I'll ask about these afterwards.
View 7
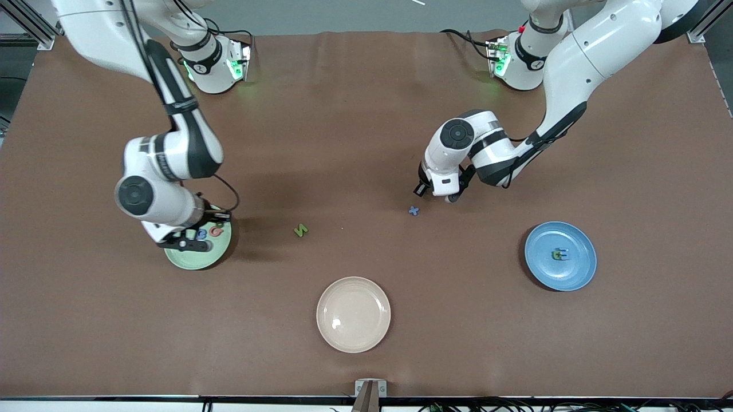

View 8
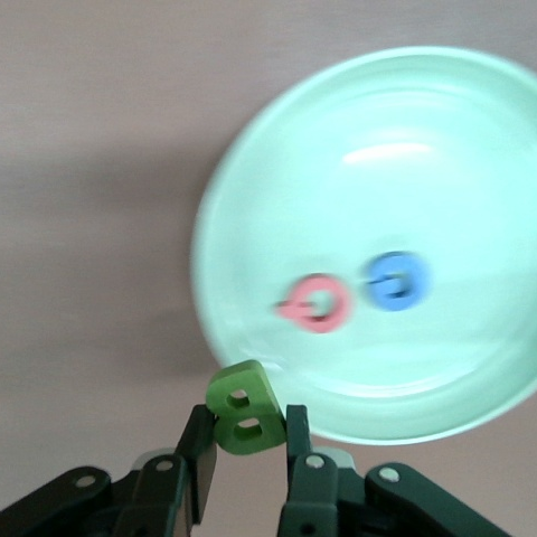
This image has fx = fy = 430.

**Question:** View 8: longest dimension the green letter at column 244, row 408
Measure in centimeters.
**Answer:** 3.2 cm

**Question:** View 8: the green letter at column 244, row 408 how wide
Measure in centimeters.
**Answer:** 2.2 cm

